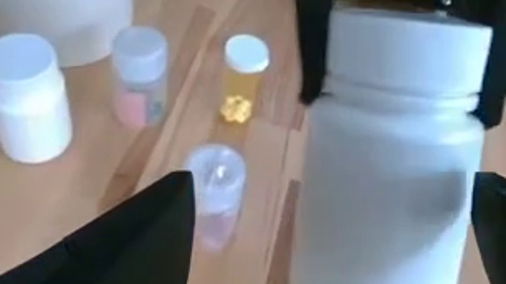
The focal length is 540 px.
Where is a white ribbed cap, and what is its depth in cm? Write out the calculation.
Location: (404, 52)
Endpoints: (330, 43), (484, 61)
Apparent size = √((484 - 330)² + (61 - 43)²) = 155 px
True size ≈ 3.3 cm
Depth = focal length × true size / apparent size = 540 × 3.3 / 155 = 11.5 cm
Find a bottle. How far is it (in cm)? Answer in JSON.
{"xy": [397, 131], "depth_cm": 11.1}
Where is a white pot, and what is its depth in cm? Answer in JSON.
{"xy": [73, 9], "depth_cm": 32.9}
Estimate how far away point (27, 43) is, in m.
0.28
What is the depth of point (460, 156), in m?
0.12
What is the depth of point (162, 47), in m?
0.31
